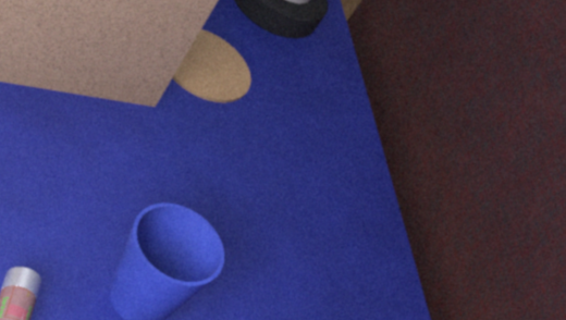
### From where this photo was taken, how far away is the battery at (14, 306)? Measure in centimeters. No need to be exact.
66

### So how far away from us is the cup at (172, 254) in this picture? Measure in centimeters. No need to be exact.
75

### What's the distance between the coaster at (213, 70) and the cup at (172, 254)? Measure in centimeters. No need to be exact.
28

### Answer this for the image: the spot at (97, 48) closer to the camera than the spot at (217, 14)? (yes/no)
Yes.

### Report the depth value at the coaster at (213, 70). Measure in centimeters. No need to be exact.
98

